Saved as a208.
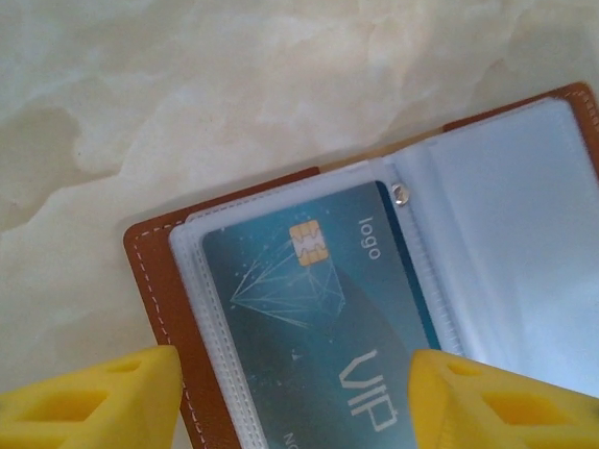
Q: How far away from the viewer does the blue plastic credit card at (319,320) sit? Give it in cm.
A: 11.0
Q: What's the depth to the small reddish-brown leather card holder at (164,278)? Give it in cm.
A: 10.9
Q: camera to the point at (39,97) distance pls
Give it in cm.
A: 11.1
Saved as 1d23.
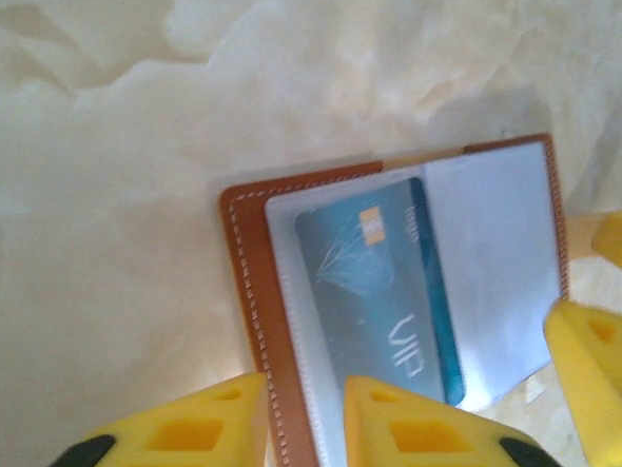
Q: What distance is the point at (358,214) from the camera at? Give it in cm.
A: 12.8
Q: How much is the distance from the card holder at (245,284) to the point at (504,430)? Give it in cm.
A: 7.1
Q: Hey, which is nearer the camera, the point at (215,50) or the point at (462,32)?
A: point at (215,50)
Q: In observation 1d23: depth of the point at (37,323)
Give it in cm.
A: 9.1
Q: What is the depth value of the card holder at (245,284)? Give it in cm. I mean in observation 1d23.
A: 11.3
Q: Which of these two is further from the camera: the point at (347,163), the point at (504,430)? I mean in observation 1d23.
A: point at (347,163)
